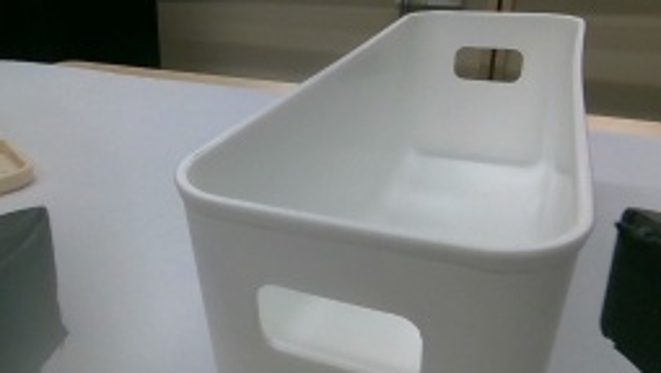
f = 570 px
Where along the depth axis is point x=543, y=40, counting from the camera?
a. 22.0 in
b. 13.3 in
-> b.
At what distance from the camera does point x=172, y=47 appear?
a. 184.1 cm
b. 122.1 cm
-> a.
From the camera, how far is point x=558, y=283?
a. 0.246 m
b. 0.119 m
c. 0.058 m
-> b.
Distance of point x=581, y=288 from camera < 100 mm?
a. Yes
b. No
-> b.
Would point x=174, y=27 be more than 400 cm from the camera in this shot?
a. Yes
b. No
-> b.
